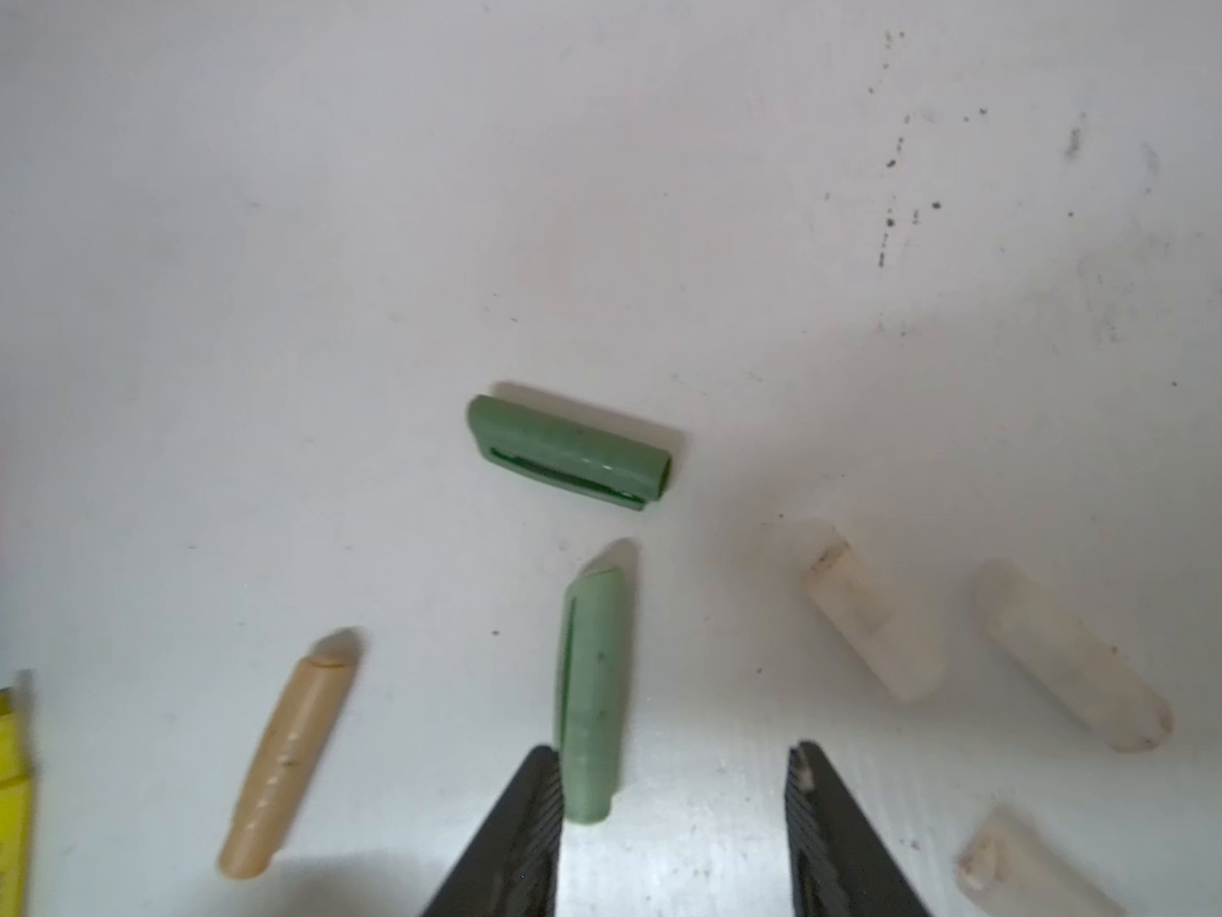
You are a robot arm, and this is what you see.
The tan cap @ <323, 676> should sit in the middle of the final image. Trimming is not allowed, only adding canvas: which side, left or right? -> left
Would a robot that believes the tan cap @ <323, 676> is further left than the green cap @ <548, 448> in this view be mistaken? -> no
